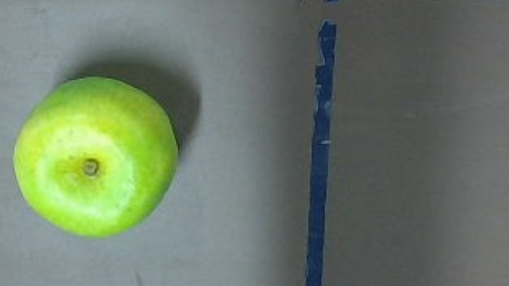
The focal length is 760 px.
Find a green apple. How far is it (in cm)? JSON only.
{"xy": [95, 151], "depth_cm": 36.7}
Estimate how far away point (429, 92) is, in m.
0.426
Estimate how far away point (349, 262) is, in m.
0.453
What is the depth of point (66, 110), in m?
0.367
